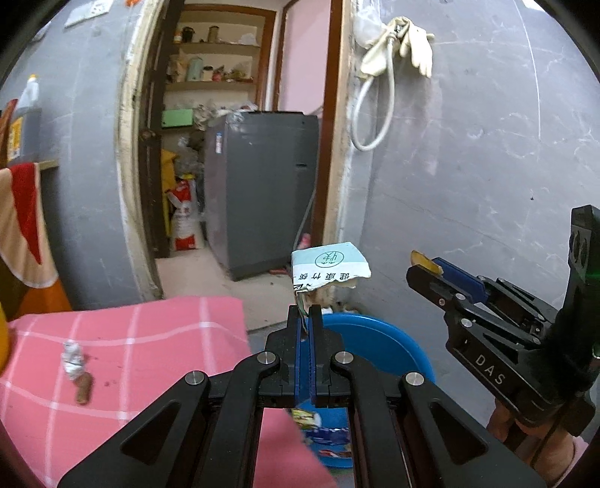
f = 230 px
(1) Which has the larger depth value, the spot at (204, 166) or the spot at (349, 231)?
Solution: The spot at (204, 166)
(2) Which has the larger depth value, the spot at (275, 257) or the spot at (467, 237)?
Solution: The spot at (275, 257)
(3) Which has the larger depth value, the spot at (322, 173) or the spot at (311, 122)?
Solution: The spot at (311, 122)
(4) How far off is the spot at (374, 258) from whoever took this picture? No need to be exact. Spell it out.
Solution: Eighty-seven centimetres
